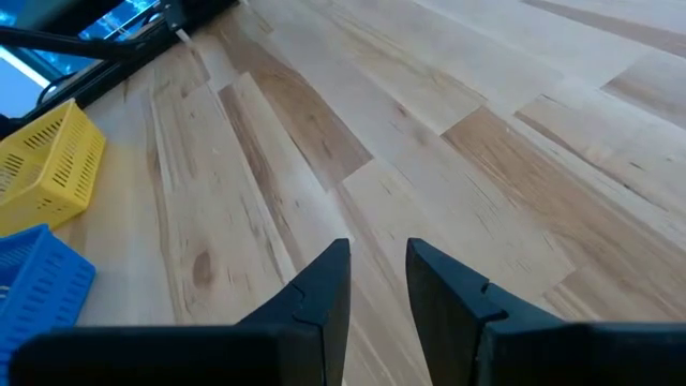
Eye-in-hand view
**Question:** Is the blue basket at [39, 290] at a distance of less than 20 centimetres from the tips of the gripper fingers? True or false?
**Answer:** False.

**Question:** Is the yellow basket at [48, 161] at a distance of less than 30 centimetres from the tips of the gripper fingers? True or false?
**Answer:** False.

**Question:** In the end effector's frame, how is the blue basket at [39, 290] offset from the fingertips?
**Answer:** Left: 24.1 centimetres / down: 10.2 centimetres / forward: 12.0 centimetres.

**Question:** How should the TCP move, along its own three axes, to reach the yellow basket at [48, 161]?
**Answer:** Left: 31.3 centimetres / down: 3.6 centimetres / forward: 24.0 centimetres.

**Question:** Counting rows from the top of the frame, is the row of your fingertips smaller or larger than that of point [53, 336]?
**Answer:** Smaller.

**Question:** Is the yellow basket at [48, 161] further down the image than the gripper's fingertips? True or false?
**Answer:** False.

